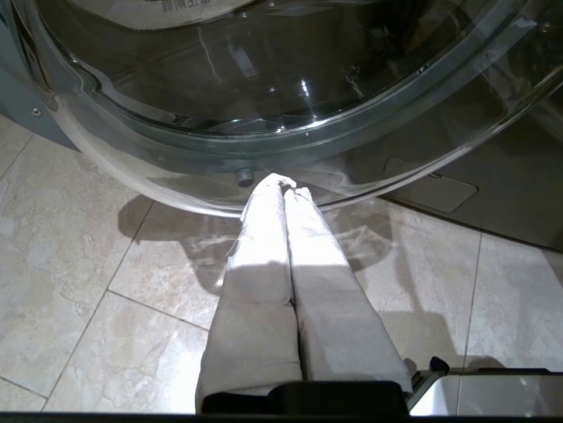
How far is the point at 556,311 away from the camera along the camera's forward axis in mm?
756

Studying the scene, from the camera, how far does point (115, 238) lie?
726 mm

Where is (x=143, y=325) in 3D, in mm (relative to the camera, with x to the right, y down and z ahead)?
(-251, 205, 672)

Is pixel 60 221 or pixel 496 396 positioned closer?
pixel 496 396

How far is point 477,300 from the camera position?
2.473ft

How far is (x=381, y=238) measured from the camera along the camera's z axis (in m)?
0.792

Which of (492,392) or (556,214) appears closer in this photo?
(492,392)

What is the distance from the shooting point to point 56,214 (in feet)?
2.407

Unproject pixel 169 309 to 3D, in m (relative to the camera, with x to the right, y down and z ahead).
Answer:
(-0.207, 0.180, 0.689)

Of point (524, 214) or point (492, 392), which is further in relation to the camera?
point (524, 214)

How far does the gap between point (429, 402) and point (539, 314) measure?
0.444 metres

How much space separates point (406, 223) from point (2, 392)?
80.8 centimetres

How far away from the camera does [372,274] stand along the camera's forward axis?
0.763m

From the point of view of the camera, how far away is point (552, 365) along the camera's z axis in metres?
0.714

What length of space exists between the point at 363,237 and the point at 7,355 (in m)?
0.695

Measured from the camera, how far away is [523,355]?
0.719m

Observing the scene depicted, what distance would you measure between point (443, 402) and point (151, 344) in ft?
1.536

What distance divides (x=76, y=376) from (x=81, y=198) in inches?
13.46

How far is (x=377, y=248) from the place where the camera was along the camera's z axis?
784mm

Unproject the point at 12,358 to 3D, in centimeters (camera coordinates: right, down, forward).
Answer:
(-47.2, 25.8, 62.5)

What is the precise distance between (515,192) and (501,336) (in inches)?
10.38
